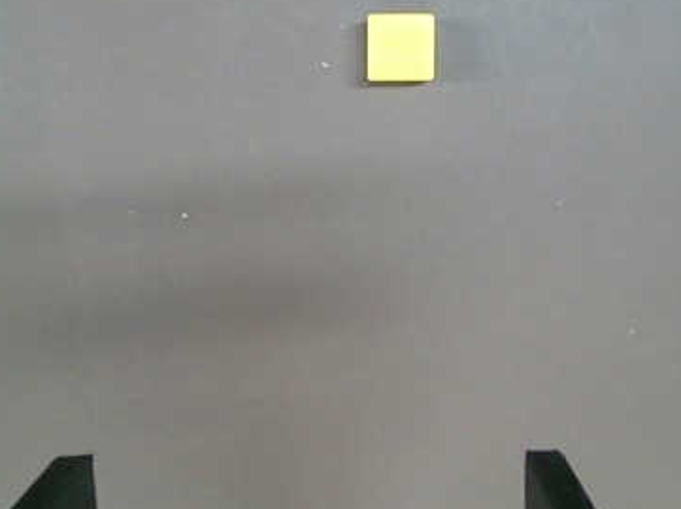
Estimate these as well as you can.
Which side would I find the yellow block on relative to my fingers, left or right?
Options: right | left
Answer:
right
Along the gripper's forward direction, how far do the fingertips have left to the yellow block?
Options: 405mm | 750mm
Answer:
405mm
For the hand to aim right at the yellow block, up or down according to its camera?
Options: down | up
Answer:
up
